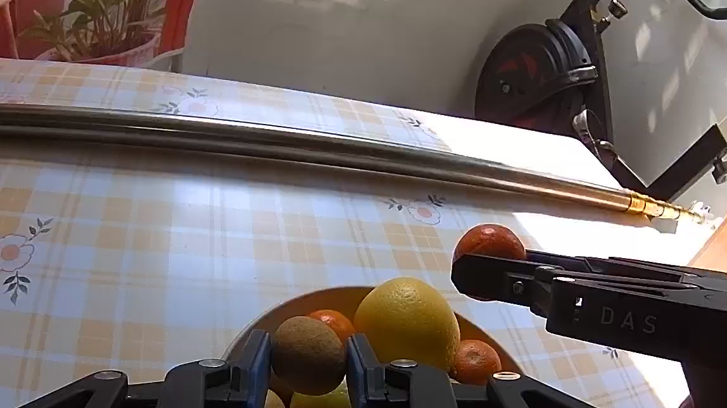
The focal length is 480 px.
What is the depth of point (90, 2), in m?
0.837
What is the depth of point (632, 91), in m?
1.150
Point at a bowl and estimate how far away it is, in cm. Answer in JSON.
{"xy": [347, 298], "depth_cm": 27.2}
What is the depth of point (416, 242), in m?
0.365
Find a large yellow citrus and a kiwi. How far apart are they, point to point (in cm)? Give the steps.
Large yellow citrus: at (407, 321), depth ≈ 23.6 cm
Kiwi: at (308, 355), depth ≈ 13.7 cm
Difference across the image ≈ 5.2 cm
Depth difference = 23.6 − 13.7 = 9.9 cm
Straight-line distance = √(difference across the image² + depth difference²) = √(5.2² + 9.9²) = 11.2 cm
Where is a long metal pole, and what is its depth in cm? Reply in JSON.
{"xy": [203, 135], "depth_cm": 36.2}
